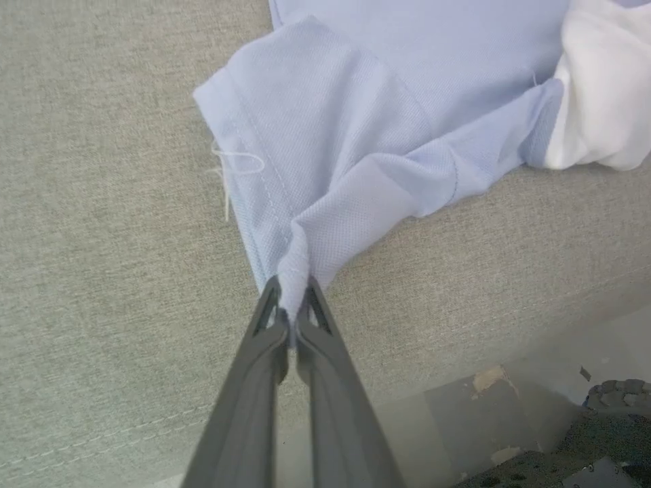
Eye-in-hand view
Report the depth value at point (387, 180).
I'd estimate 14.6 cm.
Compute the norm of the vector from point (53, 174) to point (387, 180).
Roughly 14.5 cm.
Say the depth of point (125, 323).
About 13.7 cm from the camera.
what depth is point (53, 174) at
It's 13.4 cm away.
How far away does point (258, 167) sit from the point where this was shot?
About 13.8 cm.
